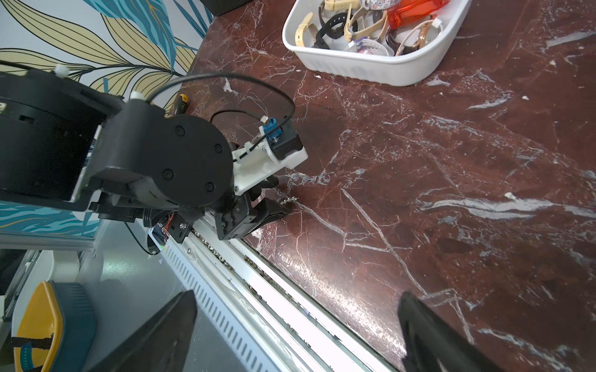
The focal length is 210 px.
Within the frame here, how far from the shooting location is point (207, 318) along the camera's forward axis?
353 mm

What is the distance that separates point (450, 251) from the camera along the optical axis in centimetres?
21.9

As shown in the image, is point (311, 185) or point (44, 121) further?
point (311, 185)

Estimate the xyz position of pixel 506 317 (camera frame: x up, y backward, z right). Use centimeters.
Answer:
(-11.3, -18.8, 19.2)

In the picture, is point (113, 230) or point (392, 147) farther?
point (113, 230)

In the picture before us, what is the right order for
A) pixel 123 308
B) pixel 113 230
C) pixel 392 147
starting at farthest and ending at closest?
pixel 113 230 → pixel 123 308 → pixel 392 147

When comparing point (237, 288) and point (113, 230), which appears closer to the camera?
point (237, 288)

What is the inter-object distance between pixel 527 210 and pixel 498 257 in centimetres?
4.9

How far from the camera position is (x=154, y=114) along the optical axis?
0.413ft

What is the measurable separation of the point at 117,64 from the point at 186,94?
0.188m

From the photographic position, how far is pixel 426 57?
0.749ft

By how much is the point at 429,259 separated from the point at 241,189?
0.708 feet

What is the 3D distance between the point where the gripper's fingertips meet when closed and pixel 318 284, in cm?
20.2

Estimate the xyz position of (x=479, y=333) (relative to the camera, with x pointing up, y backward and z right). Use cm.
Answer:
(-13.0, -19.4, 17.3)

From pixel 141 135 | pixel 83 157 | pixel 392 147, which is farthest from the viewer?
pixel 392 147

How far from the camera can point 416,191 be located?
0.249 m

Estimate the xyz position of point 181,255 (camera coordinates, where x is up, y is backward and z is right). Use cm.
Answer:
(-13.8, -42.6, -22.6)

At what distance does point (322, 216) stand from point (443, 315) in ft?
0.531

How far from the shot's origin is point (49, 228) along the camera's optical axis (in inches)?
22.48

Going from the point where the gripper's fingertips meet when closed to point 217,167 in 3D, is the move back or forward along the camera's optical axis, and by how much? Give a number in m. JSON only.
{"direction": "forward", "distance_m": 0.059}

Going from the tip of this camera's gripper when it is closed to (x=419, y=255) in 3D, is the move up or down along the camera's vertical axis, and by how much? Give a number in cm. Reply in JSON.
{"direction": "down", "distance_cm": 2.4}

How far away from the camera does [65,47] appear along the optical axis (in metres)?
0.491

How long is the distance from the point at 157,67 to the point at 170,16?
143 mm

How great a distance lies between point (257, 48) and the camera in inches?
19.06

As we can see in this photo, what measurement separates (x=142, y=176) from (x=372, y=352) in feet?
0.894

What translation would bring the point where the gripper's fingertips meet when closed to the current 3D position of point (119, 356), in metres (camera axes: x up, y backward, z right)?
(0.003, 0.033, -0.052)

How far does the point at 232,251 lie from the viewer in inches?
14.42
